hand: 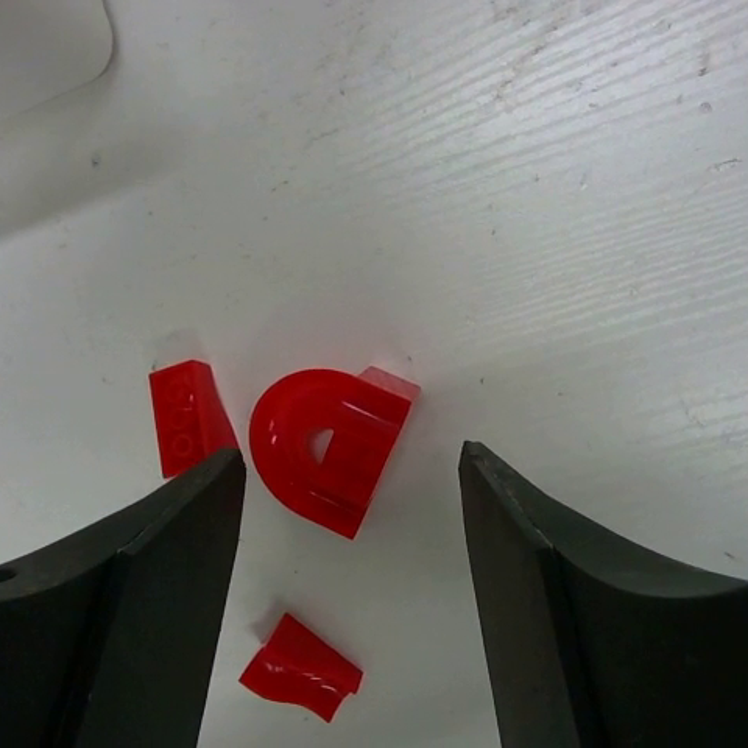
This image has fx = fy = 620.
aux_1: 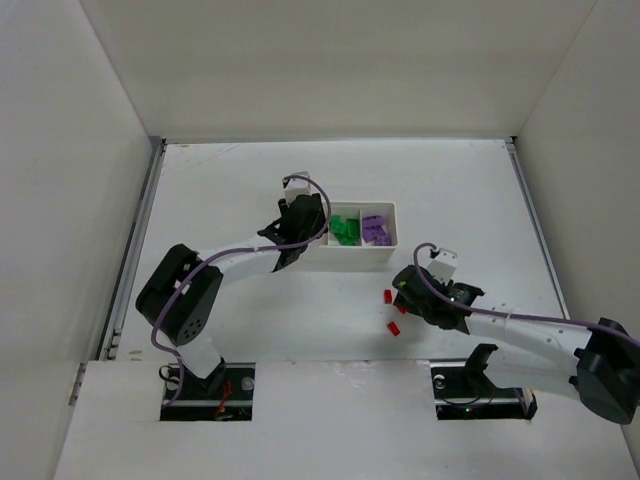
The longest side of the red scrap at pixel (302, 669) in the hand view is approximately 3.1 cm.
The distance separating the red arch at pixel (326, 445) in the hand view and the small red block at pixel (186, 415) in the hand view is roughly 4.1 cm.
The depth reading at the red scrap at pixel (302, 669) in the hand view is 18.8 cm.
